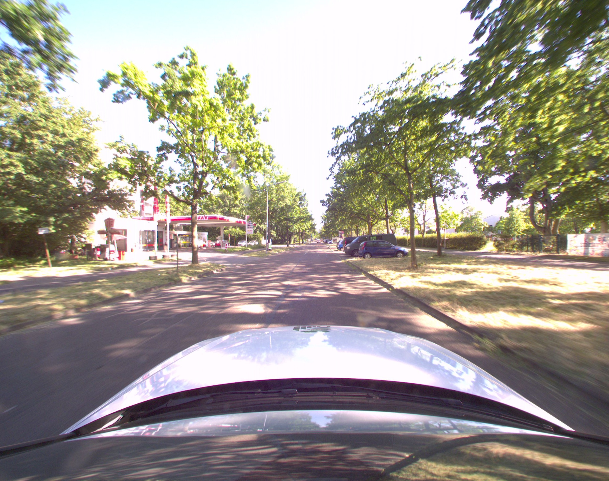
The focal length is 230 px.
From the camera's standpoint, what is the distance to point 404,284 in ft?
23.4

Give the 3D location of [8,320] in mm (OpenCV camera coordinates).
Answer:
(-6252, 1673, 4747)

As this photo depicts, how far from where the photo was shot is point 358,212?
4271 centimetres

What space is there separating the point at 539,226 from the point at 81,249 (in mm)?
39761

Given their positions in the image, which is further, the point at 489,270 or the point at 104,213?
the point at 104,213

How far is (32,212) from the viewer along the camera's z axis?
14530 mm

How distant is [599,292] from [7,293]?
17.7m

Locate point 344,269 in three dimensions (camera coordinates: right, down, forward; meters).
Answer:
(1.92, 1.63, 12.37)

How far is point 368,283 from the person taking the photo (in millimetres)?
8195

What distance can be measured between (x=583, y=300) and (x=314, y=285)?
6.59 meters

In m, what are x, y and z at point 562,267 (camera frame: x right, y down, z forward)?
(11.01, 1.21, 9.88)

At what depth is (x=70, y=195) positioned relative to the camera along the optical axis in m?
15.3

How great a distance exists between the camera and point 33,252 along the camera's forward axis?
19284 millimetres

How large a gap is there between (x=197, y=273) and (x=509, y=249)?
80.5ft

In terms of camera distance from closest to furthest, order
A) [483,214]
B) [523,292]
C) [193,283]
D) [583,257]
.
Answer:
[523,292] < [193,283] < [583,257] < [483,214]

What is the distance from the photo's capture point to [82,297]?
6427 millimetres

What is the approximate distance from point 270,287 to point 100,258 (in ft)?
67.3

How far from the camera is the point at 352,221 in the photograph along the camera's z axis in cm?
4831

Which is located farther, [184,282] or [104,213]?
[104,213]

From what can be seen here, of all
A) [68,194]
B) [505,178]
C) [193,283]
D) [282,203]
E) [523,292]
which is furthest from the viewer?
[282,203]

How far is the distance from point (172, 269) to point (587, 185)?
2536 centimetres

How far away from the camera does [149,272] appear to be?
11629 millimetres

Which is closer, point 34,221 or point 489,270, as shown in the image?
point 489,270
